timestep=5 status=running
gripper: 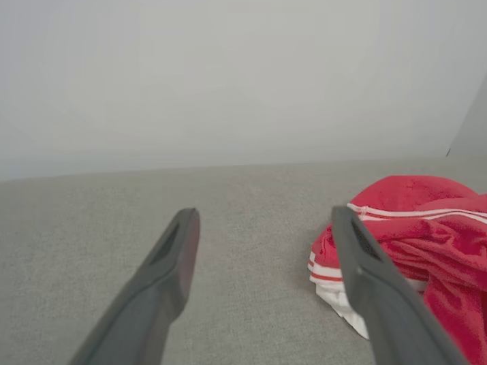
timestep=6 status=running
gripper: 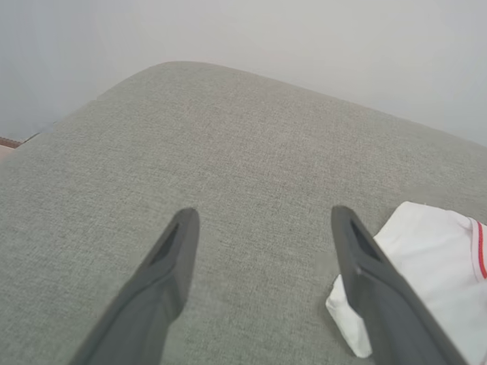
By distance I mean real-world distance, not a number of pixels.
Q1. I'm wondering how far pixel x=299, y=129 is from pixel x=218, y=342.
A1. roughly 23.2cm

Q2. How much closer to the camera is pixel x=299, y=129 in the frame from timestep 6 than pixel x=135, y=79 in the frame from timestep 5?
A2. 20.9cm

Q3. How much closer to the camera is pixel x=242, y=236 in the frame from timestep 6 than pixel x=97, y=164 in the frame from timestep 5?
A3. 40.0cm

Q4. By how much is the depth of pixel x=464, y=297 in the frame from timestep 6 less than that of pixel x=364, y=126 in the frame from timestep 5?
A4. 53.6cm

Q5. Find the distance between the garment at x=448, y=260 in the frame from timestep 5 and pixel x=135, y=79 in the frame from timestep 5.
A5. roughly 51.0cm

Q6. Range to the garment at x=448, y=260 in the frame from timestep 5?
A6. roughly 23.8cm

